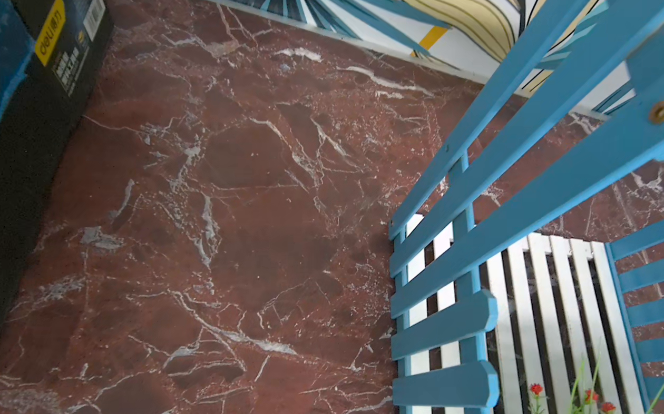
In the real scene, the point at (x=167, y=11) and the point at (x=3, y=82) are separated by 24 centimetres, point to point.
From where the picture was taken, the point at (x=179, y=202) is about 35 centimetres away.
The depth of the point at (x=167, y=11) minus the depth of the point at (x=3, y=82) comes out to 20 centimetres.
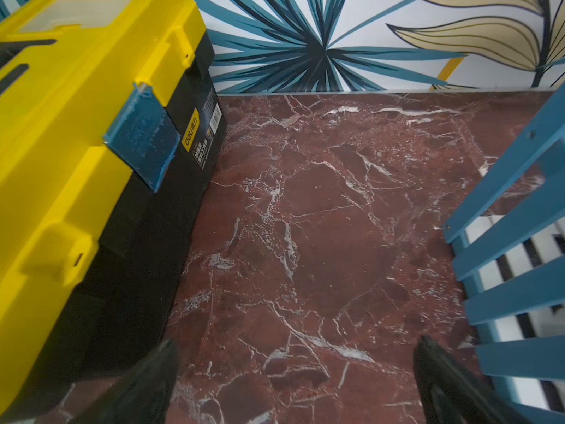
In the real scene, the point at (x=316, y=395) and the point at (x=198, y=71) are separated by 33 centimetres, point to point.
From where the picture was taken, the point at (x=316, y=395) is about 21 centimetres away.
The depth of the point at (x=384, y=165) minus the depth of the point at (x=491, y=385) comes out to 13 centimetres.
